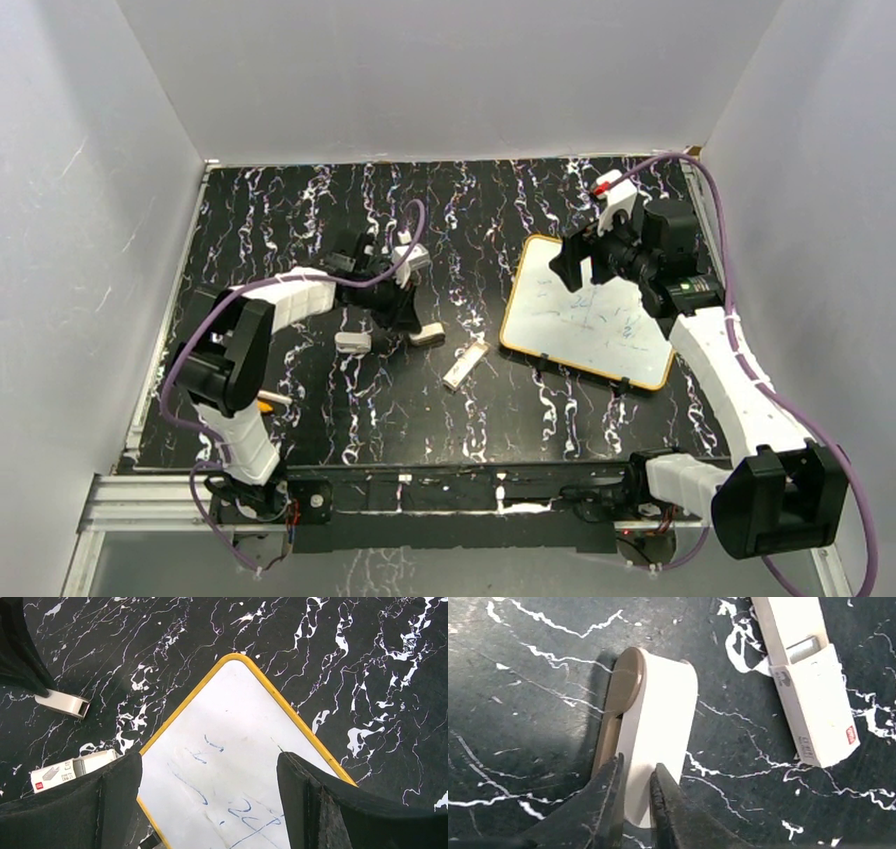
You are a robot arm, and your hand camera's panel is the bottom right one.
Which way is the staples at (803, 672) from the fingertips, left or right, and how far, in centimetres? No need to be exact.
right 8

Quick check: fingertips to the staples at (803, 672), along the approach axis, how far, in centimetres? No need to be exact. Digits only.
6

